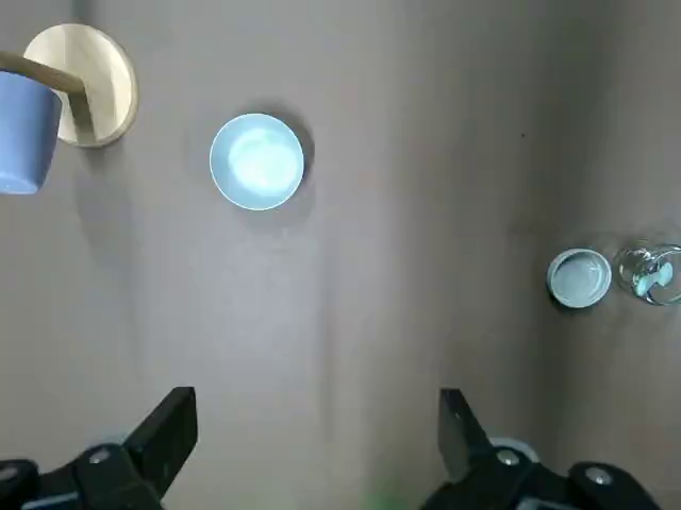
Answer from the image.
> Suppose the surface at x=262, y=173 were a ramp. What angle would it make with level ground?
2°
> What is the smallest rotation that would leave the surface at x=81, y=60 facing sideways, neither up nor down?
89°
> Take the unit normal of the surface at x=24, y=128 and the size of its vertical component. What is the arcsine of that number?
35°
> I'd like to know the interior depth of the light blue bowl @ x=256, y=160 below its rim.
1.0 inches
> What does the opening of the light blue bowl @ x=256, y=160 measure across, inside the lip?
4.6 inches
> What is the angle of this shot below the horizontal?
79°
